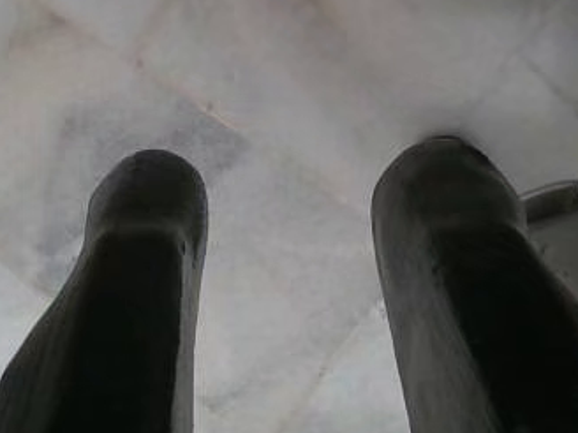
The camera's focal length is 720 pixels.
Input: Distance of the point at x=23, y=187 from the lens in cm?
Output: 64.7
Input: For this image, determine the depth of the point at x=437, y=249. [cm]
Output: 7.6
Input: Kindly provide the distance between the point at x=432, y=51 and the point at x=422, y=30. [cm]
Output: 1.9
